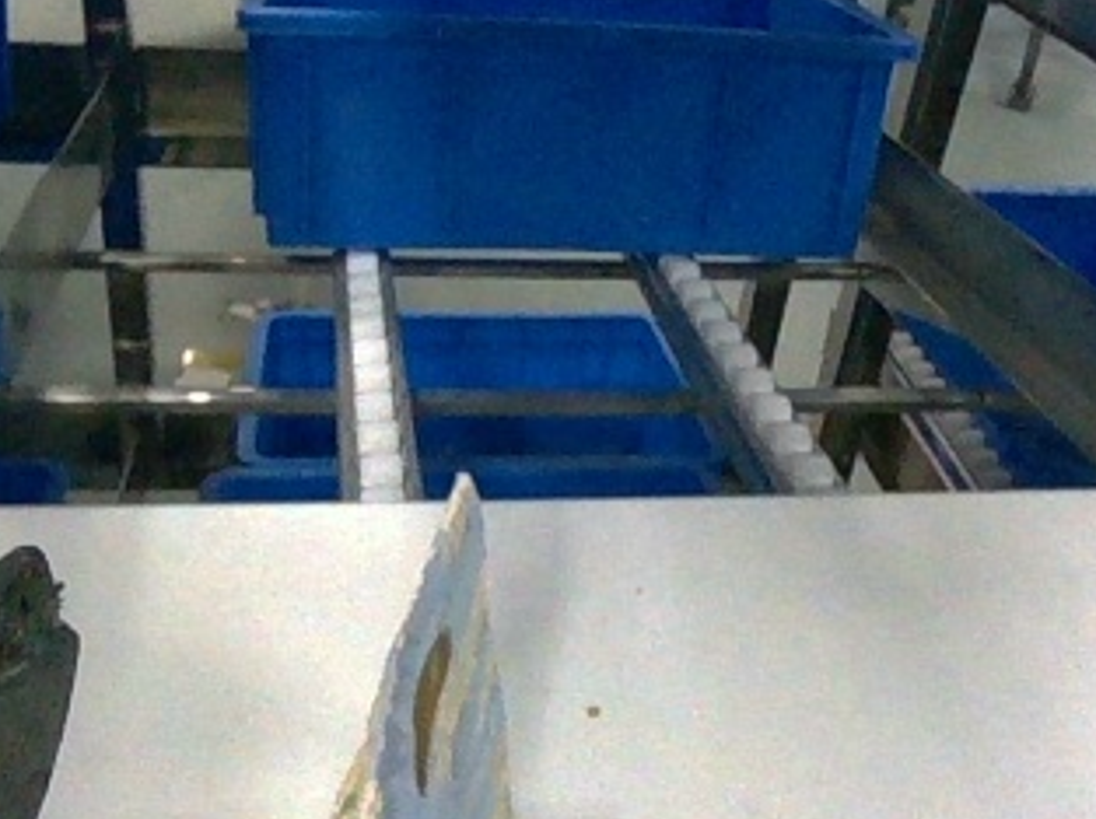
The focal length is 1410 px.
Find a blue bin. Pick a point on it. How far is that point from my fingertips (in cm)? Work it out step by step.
Where the fingertips would meet: pixel (649, 593), depth ≈ 10.1 cm
Blue bin: pixel (712, 148), depth ≈ 102.1 cm
Forward = object depth - fingertip depth = 102.1 - 10.1 = 92.0 cm
Right of the fingertips ≈ 12.7 cm
Down from the fingertips ≈ -11.6 cm
Distance = √(forward² + right² + down²) = √(92.0² + 12.7² + (-11.6)²) = 93.6 cm
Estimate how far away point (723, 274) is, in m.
1.103
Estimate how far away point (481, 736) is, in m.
0.395
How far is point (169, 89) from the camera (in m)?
1.262
